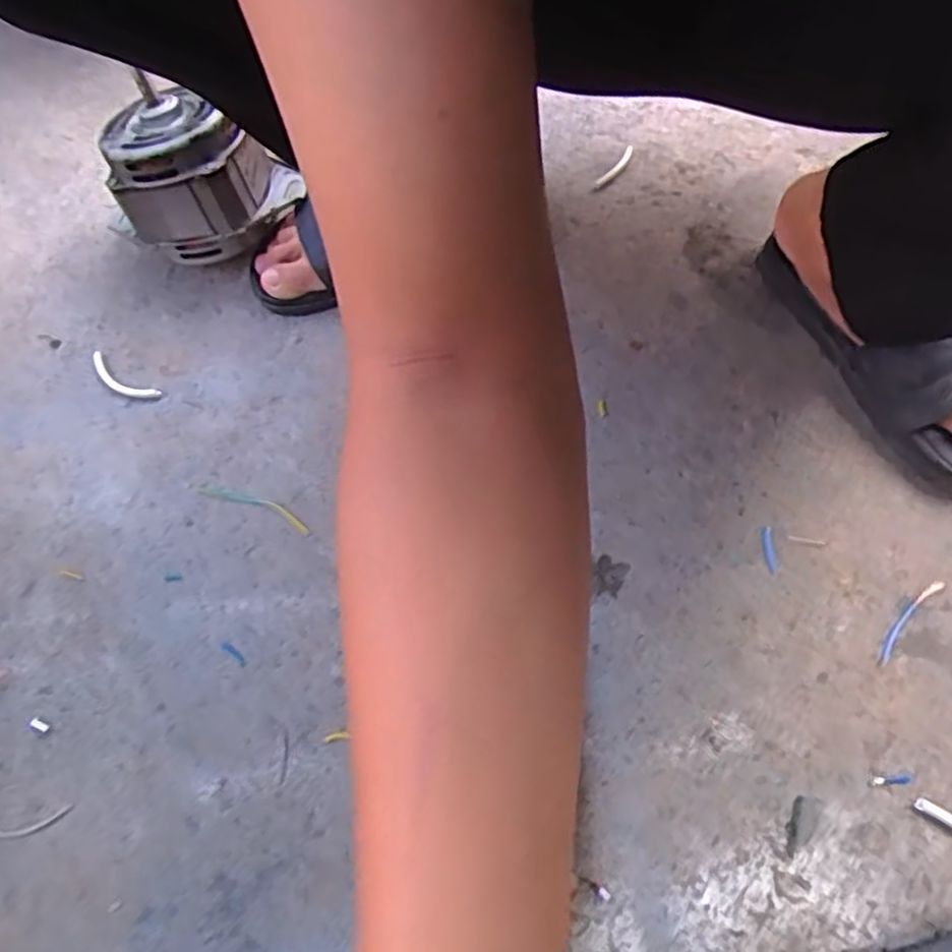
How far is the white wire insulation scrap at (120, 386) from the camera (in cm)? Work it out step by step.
Edges: (92, 354), (160, 399)
Physical size ~ 6.7 cm
Size in pixels = sqrt((160 - 92)**2 + (399 - 354)**2) = 82 px
Focal length ~ 720 px
Depth = focal length * physical size / size in pixels = 720 * 6.7 / 82 = 58.8 cm
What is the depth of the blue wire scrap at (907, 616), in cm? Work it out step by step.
Edges: (941, 581), (878, 663)
Physical size ~ 6.9 cm
Size in pixels = sqrt((941 - 878)**2 + (663 - 581)**2) = 103 px
Depth = focal length * physical size / size in pixels = 720 * 6.9 / 103 = 48.2 cm
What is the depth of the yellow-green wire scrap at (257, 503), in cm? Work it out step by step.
Edges: (199, 487), (311, 532)
Physical size ~ 9.0 cm
Size in pixels = sqrt((311 - 199)**2 + (532 - 487)**2) = 121 px
Depth = focal length * physical size / size in pixels = 720 * 9.0 / 121 = 53.6 cm
